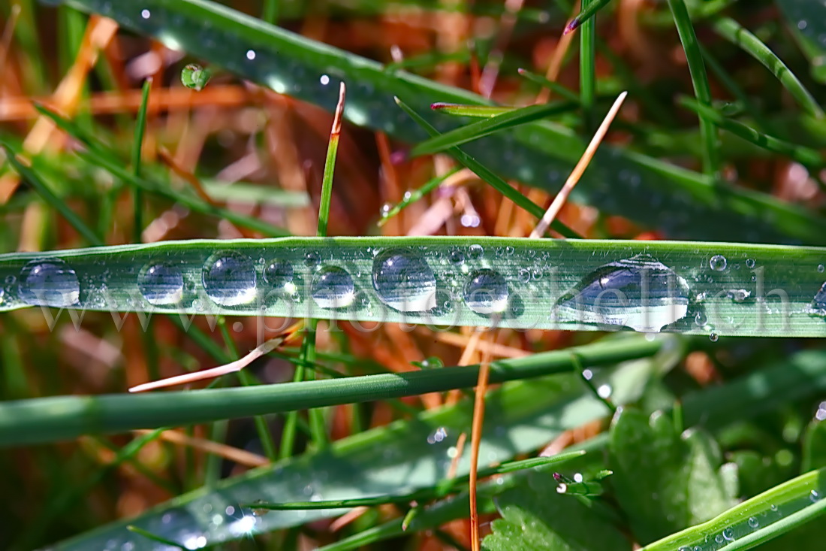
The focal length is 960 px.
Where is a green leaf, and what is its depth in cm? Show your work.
Location: (665, 475)
Edges: (617, 417), (703, 519)
Size in the image = √((703 - 617)² + (519 - 417)²) = 133 px
Actual size ≈ 1.2 cm
Distance = focal length · actual size / size in the image = 960 · 1.2 / 133 = 8.7 cm
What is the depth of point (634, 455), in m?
0.086
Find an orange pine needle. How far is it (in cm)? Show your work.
Location: (578, 170)
Edges: (535, 237), (626, 92)
Size in the image = √((626 - 535)² + (237 - 92)²) = 171 px
Actual size ≈ 1.5 cm
Distance = focal length · actual size / size in the image = 960 · 1.5 / 171 = 8.4 cm
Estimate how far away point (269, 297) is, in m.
0.077
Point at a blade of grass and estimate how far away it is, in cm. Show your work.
Location: (488, 174)
Edges: (396, 101), (571, 235)
Size in the image = √((571 - 396)² + (235 - 101)²) = 220 px
Actual size ≈ 1.9 cm
Distance = focal length · actual size / size in the image = 960 · 1.9 / 220 = 8.3 cm
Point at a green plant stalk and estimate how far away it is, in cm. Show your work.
Location: (137, 158)
Edges: (135, 243), (147, 79)
Size in the image = √((147 - 135)² + (243 - 79)²) = 164 px
Actual size ≈ 1.6 cm
Distance = focal length · actual size / size in the image = 960 · 1.6 / 164 = 9.4 cm
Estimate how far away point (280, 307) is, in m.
0.077
